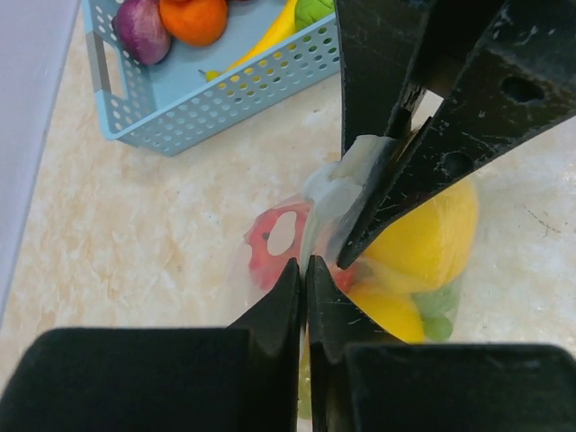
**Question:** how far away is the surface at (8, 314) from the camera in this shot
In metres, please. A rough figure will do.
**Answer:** 0.52 metres

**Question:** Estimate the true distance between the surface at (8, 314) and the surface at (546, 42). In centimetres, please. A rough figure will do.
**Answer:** 63 centimetres

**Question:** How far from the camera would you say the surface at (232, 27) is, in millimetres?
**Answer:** 461 millimetres

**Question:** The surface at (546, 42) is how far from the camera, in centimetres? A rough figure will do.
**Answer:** 6 centimetres

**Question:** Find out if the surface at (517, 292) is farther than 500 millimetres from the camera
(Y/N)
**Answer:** N

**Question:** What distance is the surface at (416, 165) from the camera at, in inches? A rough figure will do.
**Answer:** 4 inches

